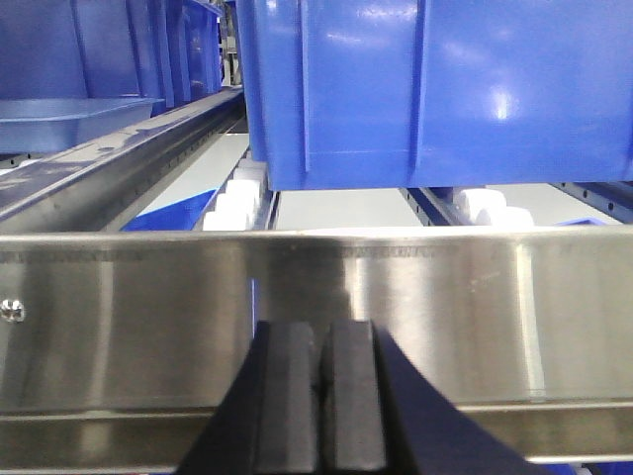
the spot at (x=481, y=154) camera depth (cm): 32
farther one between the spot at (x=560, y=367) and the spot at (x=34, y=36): spot at (x=34, y=36)
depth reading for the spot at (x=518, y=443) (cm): 20
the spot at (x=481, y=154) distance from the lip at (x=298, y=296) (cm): 19
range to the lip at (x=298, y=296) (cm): 19
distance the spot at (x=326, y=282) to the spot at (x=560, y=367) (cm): 10
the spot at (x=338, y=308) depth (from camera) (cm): 19
